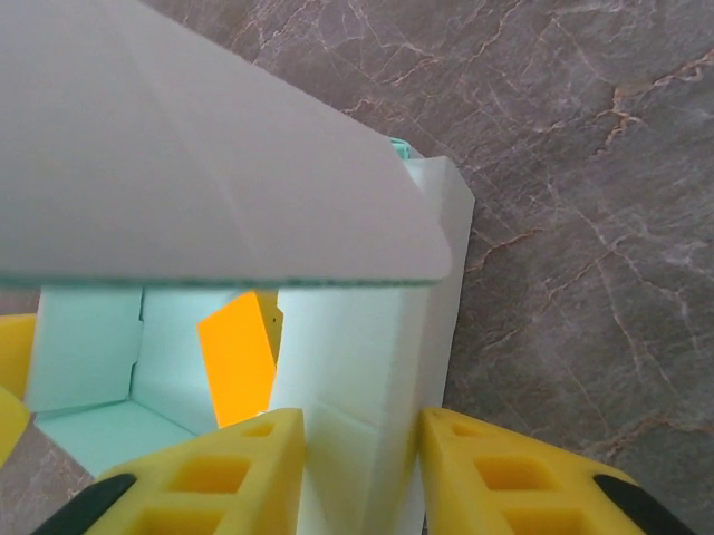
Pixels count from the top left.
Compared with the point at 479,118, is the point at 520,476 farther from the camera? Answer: No
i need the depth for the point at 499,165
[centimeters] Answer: Approximately 11.7 cm.
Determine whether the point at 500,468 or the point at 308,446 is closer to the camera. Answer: That would be the point at 500,468.
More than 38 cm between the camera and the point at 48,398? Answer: No
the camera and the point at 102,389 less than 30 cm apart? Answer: Yes
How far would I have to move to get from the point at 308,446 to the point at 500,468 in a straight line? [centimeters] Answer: 4.0 cm
